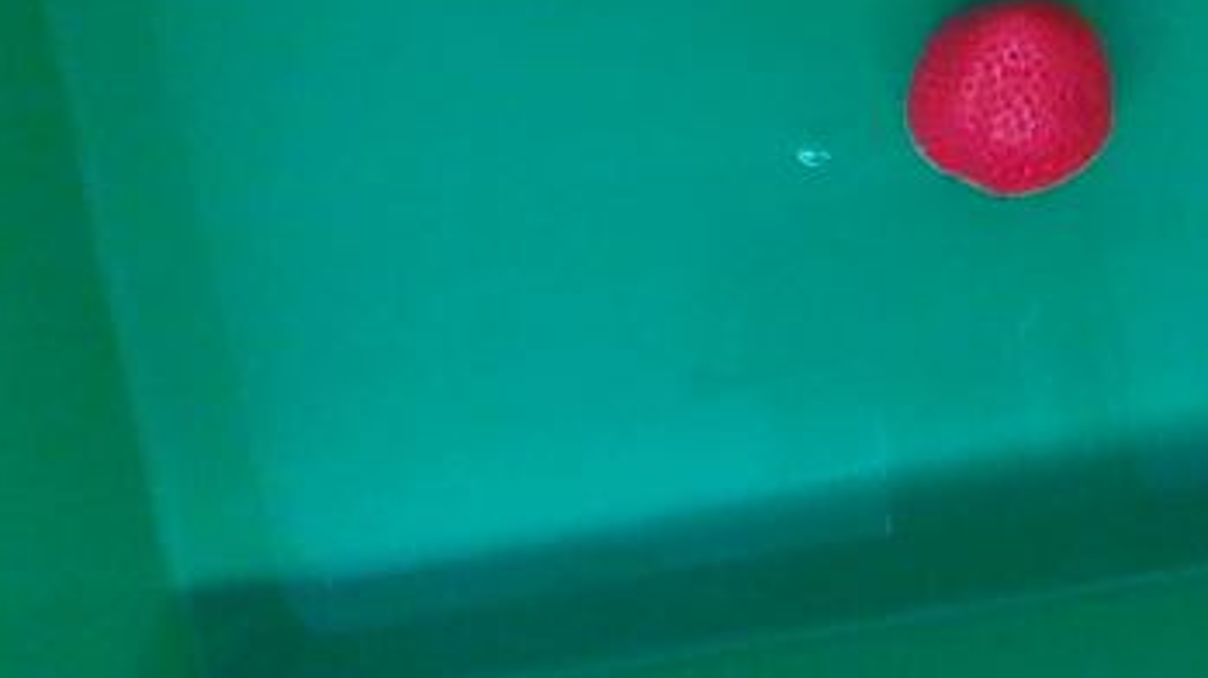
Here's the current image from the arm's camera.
- How wide is the rounded red fruit, so I know how far to open the claw? Tell me briefly.
- Just about 50 mm.
- In this picture, how far from the camera is the rounded red fruit? Answer in a sentence.
- Its depth is about 509 mm.
